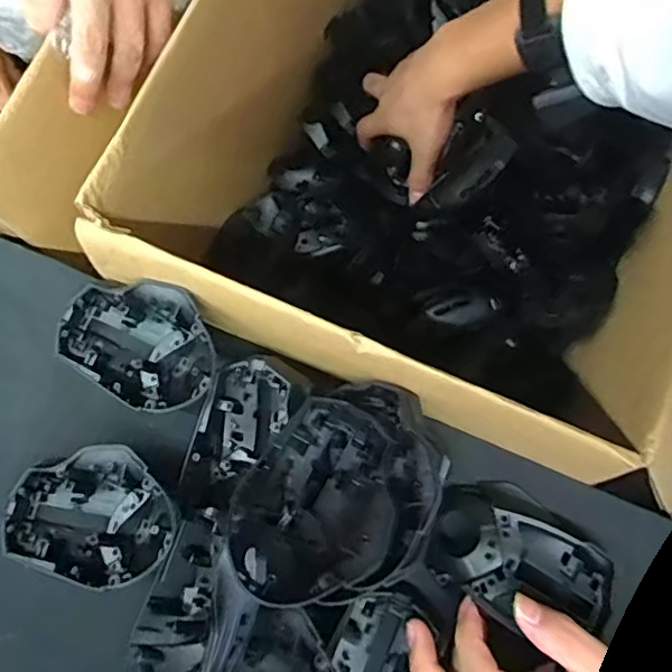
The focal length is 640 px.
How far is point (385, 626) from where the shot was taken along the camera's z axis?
1.215 feet

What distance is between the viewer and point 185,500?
0.378 metres

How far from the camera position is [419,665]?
33.2cm

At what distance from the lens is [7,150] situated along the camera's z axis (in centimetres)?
41.9

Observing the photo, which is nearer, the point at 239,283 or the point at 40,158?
the point at 239,283

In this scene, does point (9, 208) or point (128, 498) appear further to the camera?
point (9, 208)

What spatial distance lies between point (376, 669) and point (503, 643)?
7.3cm

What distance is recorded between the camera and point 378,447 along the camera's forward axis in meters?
0.358

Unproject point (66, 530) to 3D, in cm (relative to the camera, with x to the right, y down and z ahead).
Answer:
(-16.4, 11.8, 39.0)

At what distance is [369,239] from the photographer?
0.670 meters

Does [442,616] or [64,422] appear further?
[64,422]

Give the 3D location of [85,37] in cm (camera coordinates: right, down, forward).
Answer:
(-16.2, -19.3, 41.3)

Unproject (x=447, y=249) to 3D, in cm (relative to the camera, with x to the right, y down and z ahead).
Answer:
(11.8, -9.2, 68.1)

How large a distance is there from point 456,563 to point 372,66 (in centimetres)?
47.4

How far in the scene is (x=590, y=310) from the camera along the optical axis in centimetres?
51.6

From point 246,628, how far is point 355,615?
0.223 feet

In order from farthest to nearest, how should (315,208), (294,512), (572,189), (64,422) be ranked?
(315,208)
(572,189)
(64,422)
(294,512)

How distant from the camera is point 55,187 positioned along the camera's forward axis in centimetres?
45.4

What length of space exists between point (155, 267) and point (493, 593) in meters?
0.270

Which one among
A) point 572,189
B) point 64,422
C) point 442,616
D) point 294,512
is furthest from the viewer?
point 572,189

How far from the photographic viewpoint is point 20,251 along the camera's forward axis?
44.9cm

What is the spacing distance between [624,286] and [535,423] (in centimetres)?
23.4

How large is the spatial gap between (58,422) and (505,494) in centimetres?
29.1
